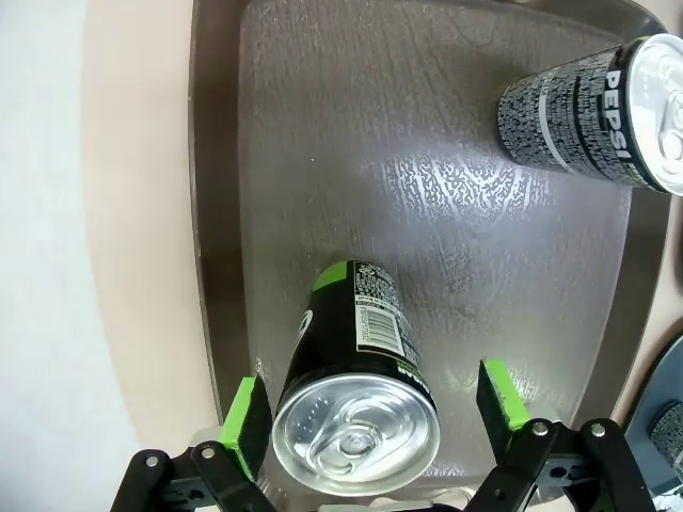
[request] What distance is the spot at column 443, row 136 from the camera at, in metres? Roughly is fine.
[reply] 0.20
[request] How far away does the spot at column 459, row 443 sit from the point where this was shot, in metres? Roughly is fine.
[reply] 0.26
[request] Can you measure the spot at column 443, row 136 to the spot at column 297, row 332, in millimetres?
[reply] 142
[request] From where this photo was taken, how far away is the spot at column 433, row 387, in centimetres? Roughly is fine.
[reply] 25
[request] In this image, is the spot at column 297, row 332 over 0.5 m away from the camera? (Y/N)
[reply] N
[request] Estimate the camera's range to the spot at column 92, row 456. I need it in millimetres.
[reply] 287
